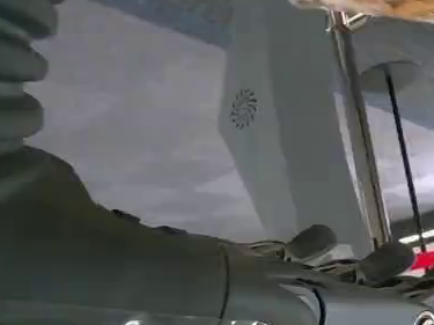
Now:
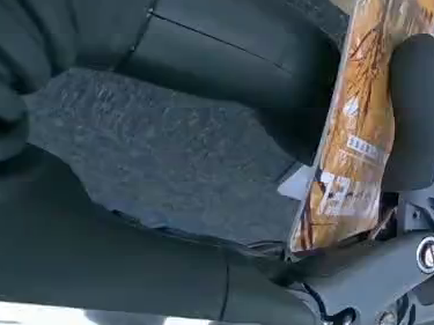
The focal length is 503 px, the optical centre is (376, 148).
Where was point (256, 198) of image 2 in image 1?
out of view
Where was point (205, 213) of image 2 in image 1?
out of view
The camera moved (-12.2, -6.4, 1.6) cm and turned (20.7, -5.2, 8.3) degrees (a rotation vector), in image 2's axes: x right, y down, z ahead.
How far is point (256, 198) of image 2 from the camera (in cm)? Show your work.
In image 1: out of view, so can't triangulate
Depth by eye ≈ 144.5 cm
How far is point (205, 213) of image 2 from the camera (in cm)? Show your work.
In image 1: out of view, so can't triangulate
Depth by eye ≈ 142.6 cm
